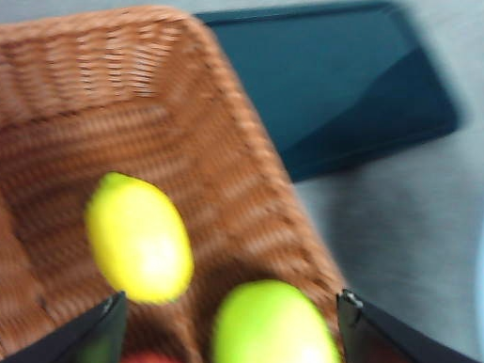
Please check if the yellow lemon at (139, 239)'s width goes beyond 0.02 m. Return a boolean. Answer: true
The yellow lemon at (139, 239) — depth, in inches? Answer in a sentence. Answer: The range from the camera to the yellow lemon at (139, 239) is 9.3 in.
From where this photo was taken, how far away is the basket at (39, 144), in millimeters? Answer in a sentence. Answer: The basket at (39, 144) appears at a camera distance of 288 mm.
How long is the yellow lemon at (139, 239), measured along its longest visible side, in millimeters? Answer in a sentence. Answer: Along its longest axis, the yellow lemon at (139, 239) measures 81 mm.
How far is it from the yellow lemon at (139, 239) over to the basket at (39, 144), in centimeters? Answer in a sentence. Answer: The real-world distance between the yellow lemon at (139, 239) and the basket at (39, 144) is approximately 11.2 cm.
